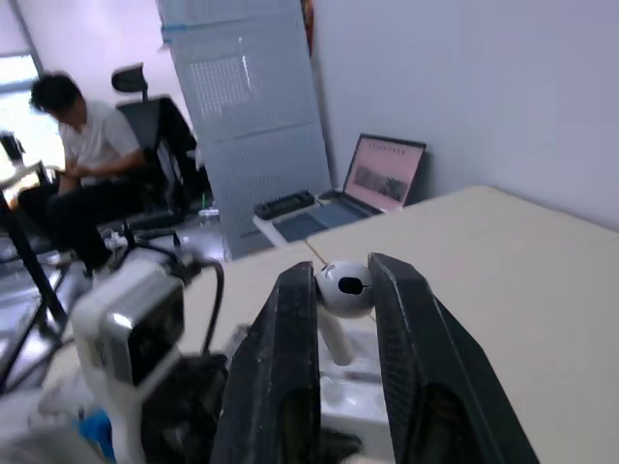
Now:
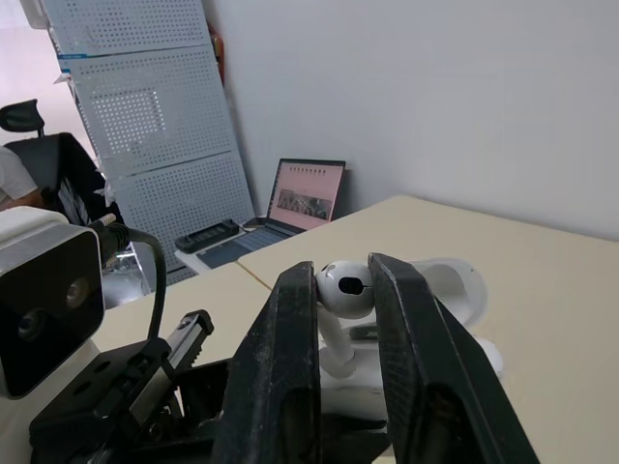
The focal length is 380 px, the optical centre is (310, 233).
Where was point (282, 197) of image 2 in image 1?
[359, 173]
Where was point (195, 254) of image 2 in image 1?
[272, 222]
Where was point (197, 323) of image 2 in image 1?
moved
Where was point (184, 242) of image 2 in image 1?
[262, 209]
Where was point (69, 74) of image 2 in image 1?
[170, 44]
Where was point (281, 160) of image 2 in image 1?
[361, 136]
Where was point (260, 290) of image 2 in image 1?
hidden
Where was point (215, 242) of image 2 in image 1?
[290, 211]
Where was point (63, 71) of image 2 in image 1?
[165, 41]
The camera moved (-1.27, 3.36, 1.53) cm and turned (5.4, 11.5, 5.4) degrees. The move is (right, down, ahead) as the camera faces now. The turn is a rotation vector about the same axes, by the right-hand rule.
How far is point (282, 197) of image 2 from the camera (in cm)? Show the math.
Same point in image 1: (359, 173)
Lens distortion: small
Without the rotation = (359, 173) rotated by (-5.4, -11.5, -5.4) degrees = (278, 209)
Disparity in y = 209 − 197 = 12 px
Pixels from centre = 209 − 233 = -24 px
Depth = (focal length × move down − pixels from centre × move ahead) ÷ disparity = (380 × 3.36 − (-24) × 1.53) ÷ 12 = (1276.8 − (-36.72)) ÷ 12 = 1313.52 ÷ 12 = 109.5 cm
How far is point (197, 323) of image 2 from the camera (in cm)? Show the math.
Same point in image 1: it moved, so can't triangulate
Depth ≈ 18.6 cm
